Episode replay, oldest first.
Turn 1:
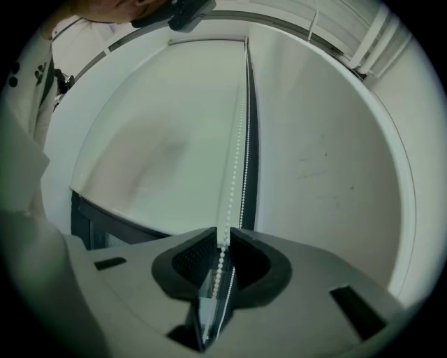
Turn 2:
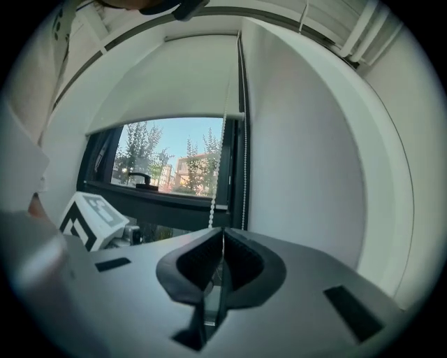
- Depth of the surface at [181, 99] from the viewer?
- 28.9 centimeters
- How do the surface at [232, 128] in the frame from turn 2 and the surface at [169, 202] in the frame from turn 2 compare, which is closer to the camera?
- the surface at [169, 202] in the frame from turn 2
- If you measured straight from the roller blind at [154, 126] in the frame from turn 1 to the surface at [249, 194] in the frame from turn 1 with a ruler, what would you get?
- 31.0 centimeters
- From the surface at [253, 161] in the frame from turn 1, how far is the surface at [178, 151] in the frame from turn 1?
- 18.1 centimeters
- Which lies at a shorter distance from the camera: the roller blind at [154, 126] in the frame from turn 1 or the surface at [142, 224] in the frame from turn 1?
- the surface at [142, 224] in the frame from turn 1
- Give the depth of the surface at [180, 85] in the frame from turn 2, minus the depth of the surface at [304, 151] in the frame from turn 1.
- 21.5 centimeters
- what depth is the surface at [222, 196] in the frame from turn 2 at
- 28.1 centimeters
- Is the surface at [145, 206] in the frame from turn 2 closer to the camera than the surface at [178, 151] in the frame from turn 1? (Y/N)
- N
